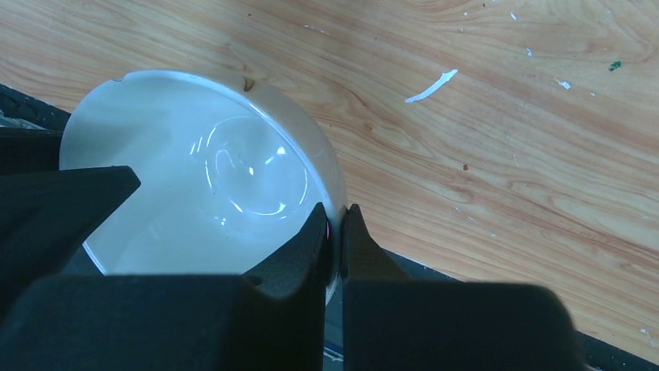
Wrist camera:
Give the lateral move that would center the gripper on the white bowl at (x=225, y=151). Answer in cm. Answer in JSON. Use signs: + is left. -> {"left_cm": 6}
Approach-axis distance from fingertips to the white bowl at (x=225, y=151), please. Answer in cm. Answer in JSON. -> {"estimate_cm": 4}
